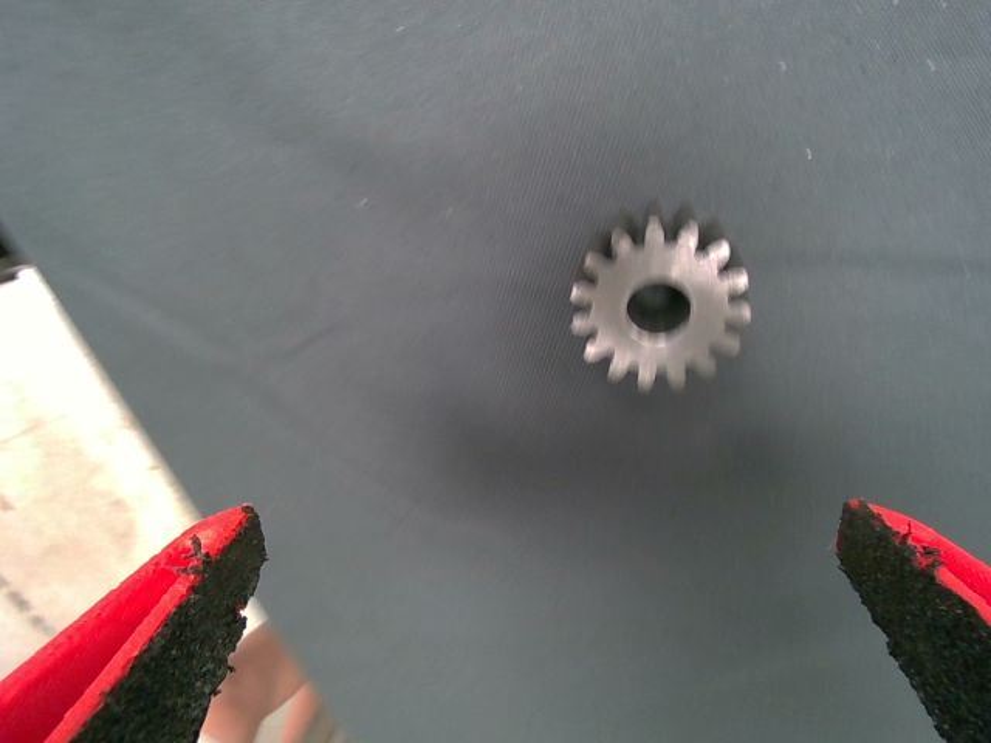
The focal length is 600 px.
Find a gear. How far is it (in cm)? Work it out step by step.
Pixel: (678, 270)
Edge pixels: (573, 304), (748, 304)
Apparent span = 748 - 573 = 175 px
Physical span ≈ 4.0 cm
Depth = focal length * physical span / apparent span = 600 * 4.0 / 175 = 13.7 cm
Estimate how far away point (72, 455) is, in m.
1.58
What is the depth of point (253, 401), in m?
0.21
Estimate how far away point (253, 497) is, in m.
0.23
